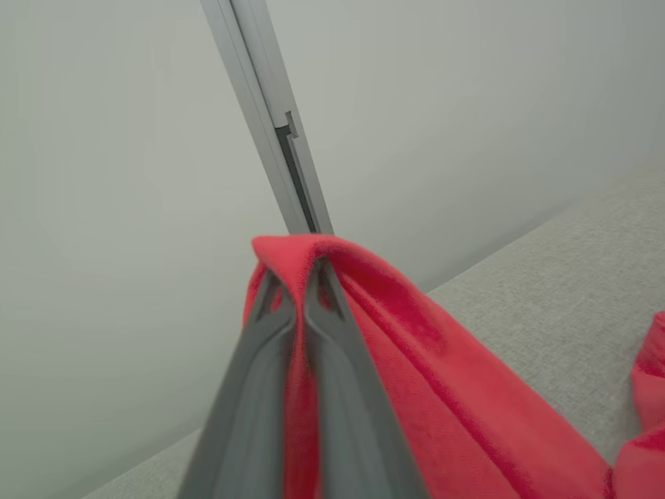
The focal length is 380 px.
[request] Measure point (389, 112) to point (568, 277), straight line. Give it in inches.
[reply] The distance is about 12.4 in.
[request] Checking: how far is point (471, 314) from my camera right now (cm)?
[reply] Approximately 30.3 cm.
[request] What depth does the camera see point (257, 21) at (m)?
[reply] Estimated at 0.412 m.
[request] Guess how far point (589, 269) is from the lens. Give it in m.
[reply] Somewhere near 0.306 m.
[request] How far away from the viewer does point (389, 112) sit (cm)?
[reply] Roughly 51.5 cm from the viewpoint.
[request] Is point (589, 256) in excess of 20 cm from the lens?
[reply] yes
